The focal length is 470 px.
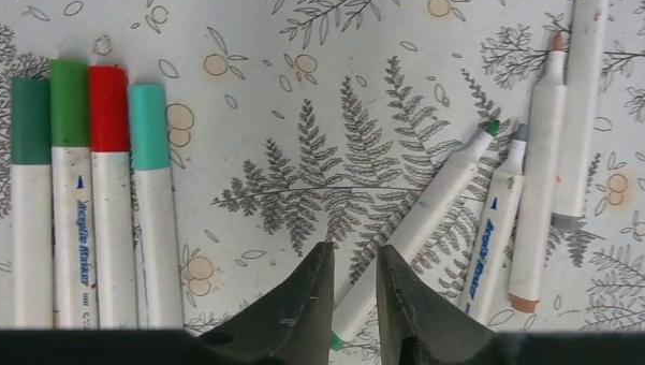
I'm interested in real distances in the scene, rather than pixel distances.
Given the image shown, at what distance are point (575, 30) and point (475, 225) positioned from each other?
0.281ft

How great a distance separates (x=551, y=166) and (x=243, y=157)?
120 millimetres

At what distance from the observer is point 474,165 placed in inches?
6.97

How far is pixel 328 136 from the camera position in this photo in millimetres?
183

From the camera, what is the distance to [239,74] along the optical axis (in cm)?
18.0

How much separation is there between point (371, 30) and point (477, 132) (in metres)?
0.058

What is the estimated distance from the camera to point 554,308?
7.64 inches

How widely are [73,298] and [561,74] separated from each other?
0.205 meters

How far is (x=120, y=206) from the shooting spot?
0.587 ft

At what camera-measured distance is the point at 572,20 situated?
179 mm

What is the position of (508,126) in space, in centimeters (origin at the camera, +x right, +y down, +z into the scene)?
(7.6, -2.3, 18.4)

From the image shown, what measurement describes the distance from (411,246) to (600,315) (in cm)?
9.5

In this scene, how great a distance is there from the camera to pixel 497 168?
0.604 feet

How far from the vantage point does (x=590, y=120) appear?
0.173m

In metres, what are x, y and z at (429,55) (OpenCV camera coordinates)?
(0.042, -0.050, 0.180)

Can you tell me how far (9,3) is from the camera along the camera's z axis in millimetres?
175

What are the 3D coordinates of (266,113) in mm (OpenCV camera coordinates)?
(-21, -26, 182)

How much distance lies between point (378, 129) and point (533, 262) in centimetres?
8.2
